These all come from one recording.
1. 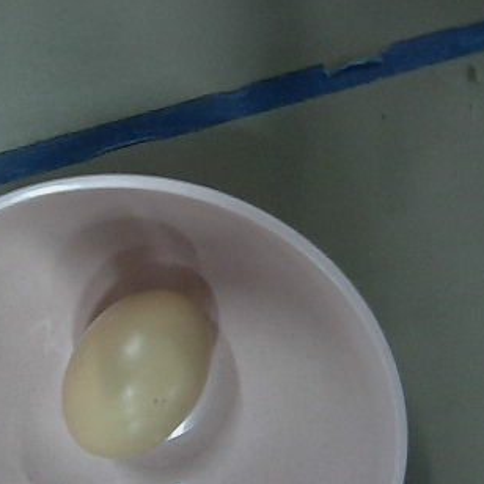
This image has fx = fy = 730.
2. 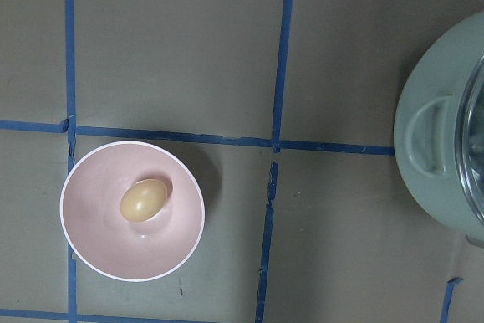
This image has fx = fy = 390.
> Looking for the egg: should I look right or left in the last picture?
Left
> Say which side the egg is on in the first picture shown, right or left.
Left
